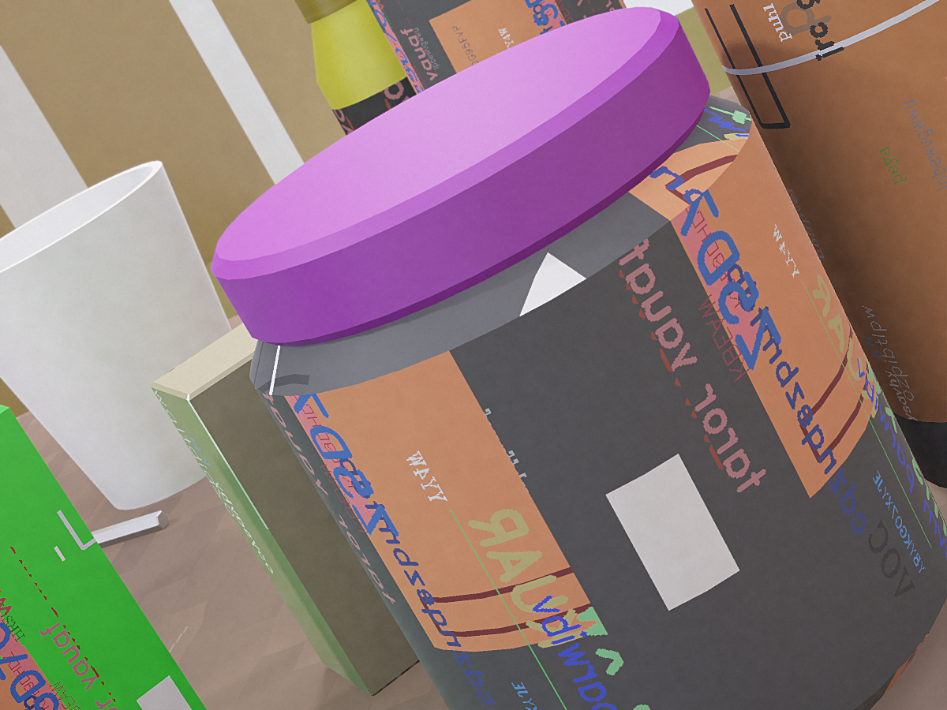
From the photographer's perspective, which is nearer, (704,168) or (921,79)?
(704,168)

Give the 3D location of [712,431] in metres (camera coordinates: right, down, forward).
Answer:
(0.033, 0.011, 0.248)

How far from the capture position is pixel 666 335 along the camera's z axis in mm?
243

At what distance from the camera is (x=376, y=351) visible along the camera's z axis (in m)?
0.246

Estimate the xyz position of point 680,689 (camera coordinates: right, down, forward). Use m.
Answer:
(0.030, 0.048, 0.256)

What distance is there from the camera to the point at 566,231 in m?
0.241

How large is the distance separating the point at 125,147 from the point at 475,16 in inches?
178.48

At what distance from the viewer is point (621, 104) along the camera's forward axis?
0.243m

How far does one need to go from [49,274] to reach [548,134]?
12.00 inches

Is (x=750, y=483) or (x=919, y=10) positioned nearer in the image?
(x=750, y=483)

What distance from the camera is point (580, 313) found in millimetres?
239

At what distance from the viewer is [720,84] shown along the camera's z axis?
3.985m

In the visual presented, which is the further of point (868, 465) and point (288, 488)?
point (288, 488)

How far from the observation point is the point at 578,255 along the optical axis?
240 millimetres

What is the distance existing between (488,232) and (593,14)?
0.331 metres

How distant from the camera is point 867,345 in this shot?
0.313m

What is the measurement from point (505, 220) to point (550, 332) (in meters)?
0.016

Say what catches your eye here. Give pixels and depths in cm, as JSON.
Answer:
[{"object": "jar", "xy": [589, 391], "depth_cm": 24.2}]
